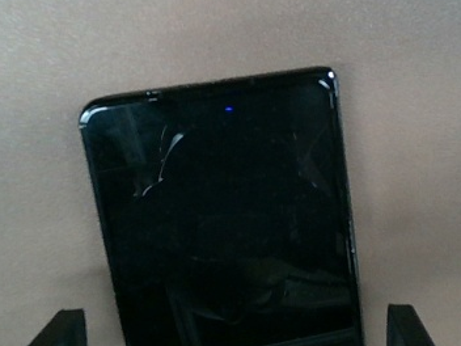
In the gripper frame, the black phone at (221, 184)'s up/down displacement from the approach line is 48 mm up.
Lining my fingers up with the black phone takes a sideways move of 3 mm left.
